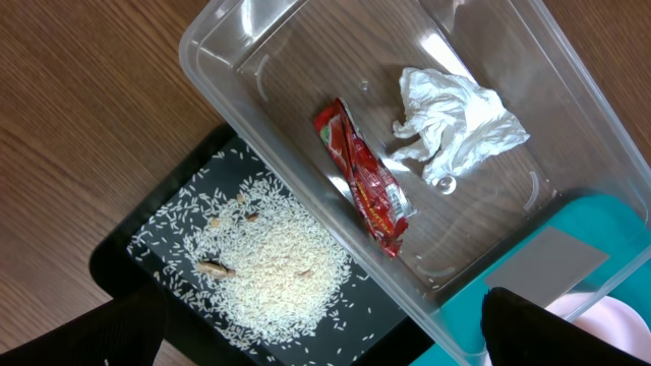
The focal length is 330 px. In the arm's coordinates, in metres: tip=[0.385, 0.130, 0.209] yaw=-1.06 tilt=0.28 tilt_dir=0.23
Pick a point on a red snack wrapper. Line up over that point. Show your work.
Red snack wrapper: at (385, 207)
Where the gripper would land: (311, 202)
Error right in the image ≈ 0.065 m
Error up in the image ≈ -0.021 m
Image right, in the arm's axes = (cos(yaw), sin(yaw)) = (cos(-1.06), sin(-1.06)) = (0.489, -0.872)
Image up, in the arm's axes = (-sin(yaw), cos(yaw)) = (0.872, 0.489)
Move = error right * image right + error up * image up = 0.065 * (0.489, -0.872) + (-0.021) * (0.872, 0.489) = (0.013, -0.067) m
Goal = tip + move = (0.385, 0.130) + (0.013, -0.067) = (0.398, 0.063) m
Length of the move = sqrt(0.013^2 + (-0.067)^2) = 0.068 m
Lined up before moving (within 0.02 m)? 0.068 >= 0.02, so no
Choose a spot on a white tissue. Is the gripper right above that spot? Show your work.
White tissue: at (469, 130)
Where the gripper would land: (311, 202)
Error right in the image ≈ 0.125 m
Error up in the image ≈ 0.046 m
Image right, in the arm's axes = (cos(yaw), sin(yaw)) = (cos(-1.06), sin(-1.06)) = (0.489, -0.872)
Image up, in the arm's axes = (-sin(yaw), cos(yaw)) = (0.872, 0.489)
Move = error right * image right + error up * image up = 0.125 * (0.489, -0.872) + 0.046 * (0.872, 0.489) = (0.101, -0.087) m
Goal = tip + move = (0.385, 0.130) + (0.101, -0.087) = (0.486, 0.043) m
Length of the move = sqrt(0.101^2 + (-0.087)^2) = 0.133 m
Lined up (within 0.02 m)? 0.133 >= 0.02, so no
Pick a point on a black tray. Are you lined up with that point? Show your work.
Black tray: at (120, 276)
Where the gripper would land: (311, 202)
Error right in the image ≈ -0.168 m
Error up in the image ≈ -0.086 m
Image right, in the arm's axes = (cos(yaw), sin(yaw)) = (cos(-1.06), sin(-1.06)) = (0.489, -0.872)
Image up, in the arm's axes = (-sin(yaw), cos(yaw)) = (0.872, 0.489)
Move = error right * image right + error up * image up = -0.168 * (0.489, -0.872) + (-0.086) * (0.872, 0.489) = (-0.157, 0.104) m
Goal = tip + move = (0.385, 0.130) + (-0.157, 0.104) = (0.228, 0.234) m
Length of the move = sqrt((-0.157)^2 + 0.104^2) = 0.188 m
Lined up (within 0.02 m)? 0.188 >= 0.02, so no
